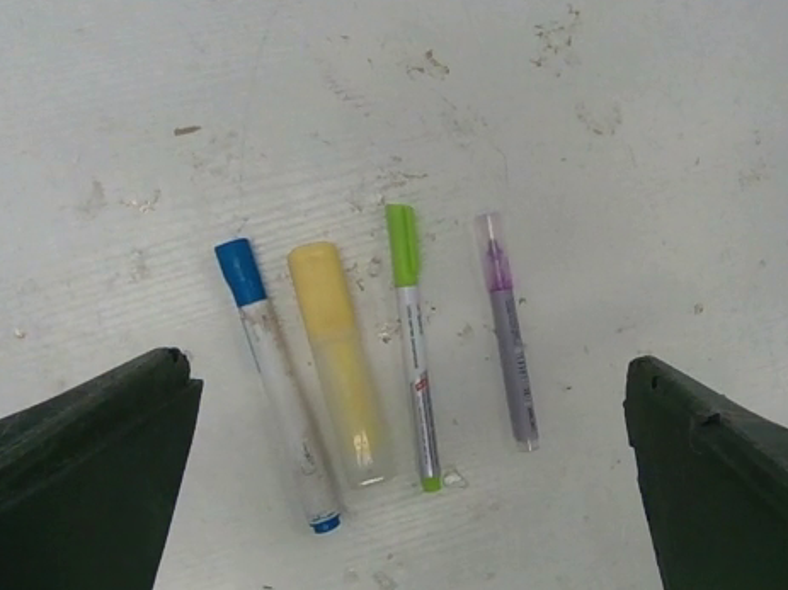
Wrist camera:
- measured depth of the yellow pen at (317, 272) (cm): 34.5
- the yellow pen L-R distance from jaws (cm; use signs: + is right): -5.0
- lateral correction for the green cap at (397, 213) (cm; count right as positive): -1.4
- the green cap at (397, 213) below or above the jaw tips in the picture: above
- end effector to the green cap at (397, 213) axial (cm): 17.2
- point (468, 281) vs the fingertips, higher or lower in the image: higher
